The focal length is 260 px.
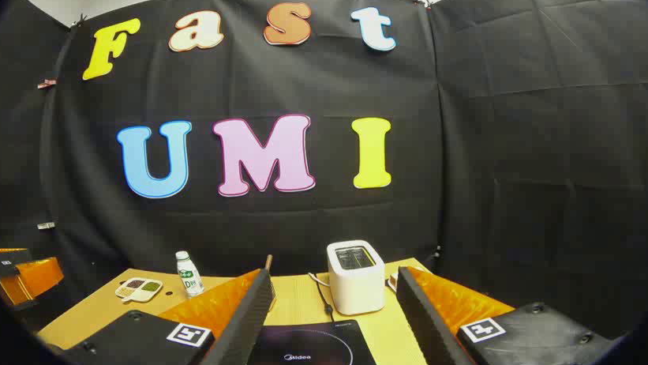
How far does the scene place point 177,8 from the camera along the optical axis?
709 millimetres

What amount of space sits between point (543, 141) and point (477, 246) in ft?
1.88

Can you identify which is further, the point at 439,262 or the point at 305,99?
the point at 439,262

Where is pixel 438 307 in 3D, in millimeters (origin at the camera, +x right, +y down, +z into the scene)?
(50, 65, 92)

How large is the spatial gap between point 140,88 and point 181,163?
39.2 centimetres

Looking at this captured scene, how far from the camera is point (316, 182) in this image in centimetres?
95.7

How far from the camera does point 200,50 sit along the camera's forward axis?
2.571 ft

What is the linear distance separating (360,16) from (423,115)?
62.4cm

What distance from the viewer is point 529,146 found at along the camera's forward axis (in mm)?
705

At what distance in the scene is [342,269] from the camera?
22.75 inches

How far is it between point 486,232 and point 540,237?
0.26 meters

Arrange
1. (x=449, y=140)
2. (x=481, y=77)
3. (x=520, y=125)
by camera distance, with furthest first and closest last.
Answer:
(x=449, y=140) → (x=481, y=77) → (x=520, y=125)

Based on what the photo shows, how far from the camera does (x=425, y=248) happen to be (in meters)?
1.12

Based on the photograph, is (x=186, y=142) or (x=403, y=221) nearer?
(x=186, y=142)

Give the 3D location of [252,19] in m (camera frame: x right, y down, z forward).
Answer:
(-0.314, -0.768, 0.826)

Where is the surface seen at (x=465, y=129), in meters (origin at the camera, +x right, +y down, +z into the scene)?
(0.625, -0.255, 0.971)

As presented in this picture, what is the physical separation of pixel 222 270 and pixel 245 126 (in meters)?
0.65

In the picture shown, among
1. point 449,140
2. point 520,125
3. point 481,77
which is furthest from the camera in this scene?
point 449,140

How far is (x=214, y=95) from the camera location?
32.49 inches

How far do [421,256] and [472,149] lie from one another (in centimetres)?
61.4

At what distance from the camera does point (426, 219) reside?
3.614 ft

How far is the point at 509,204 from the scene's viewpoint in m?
0.80

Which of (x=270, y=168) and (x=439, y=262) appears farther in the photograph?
(x=439, y=262)
